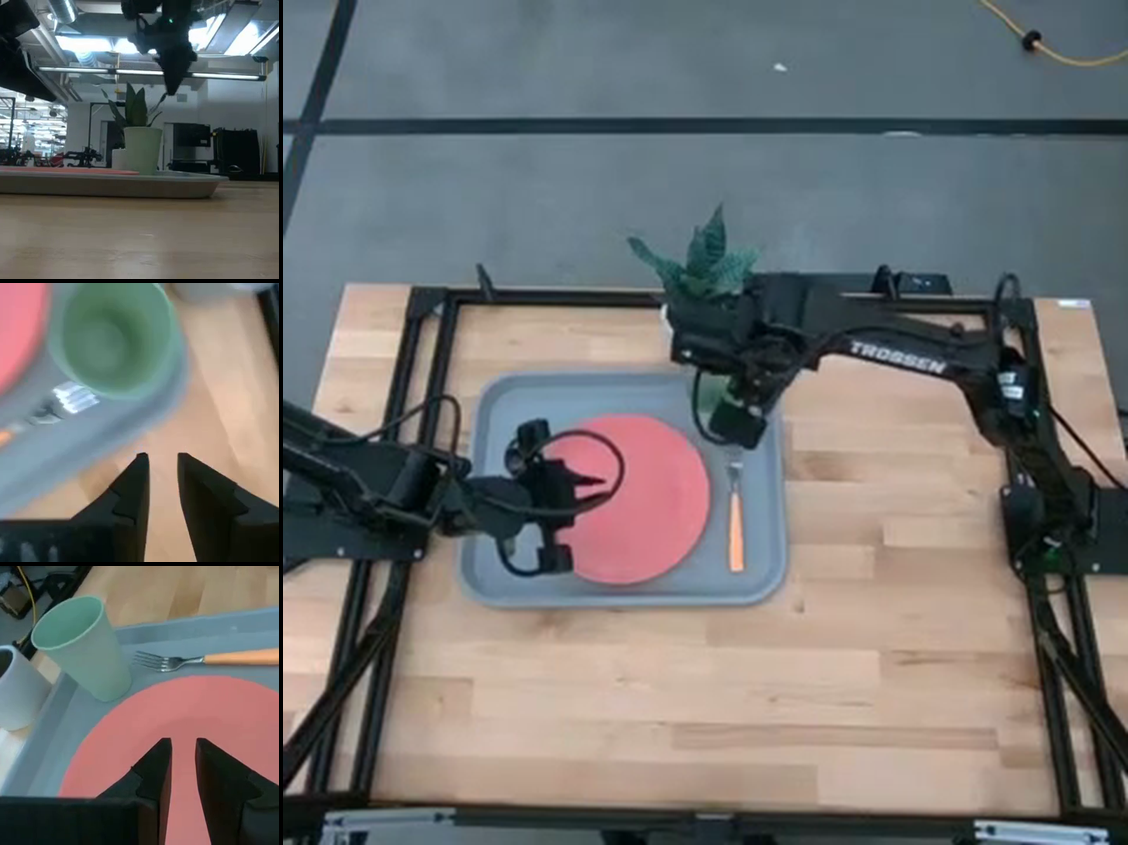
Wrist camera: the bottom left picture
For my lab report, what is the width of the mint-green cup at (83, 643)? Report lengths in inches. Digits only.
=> 2.7
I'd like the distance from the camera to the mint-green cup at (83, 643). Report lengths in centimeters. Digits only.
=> 24.1
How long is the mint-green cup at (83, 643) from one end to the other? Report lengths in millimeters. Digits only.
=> 116
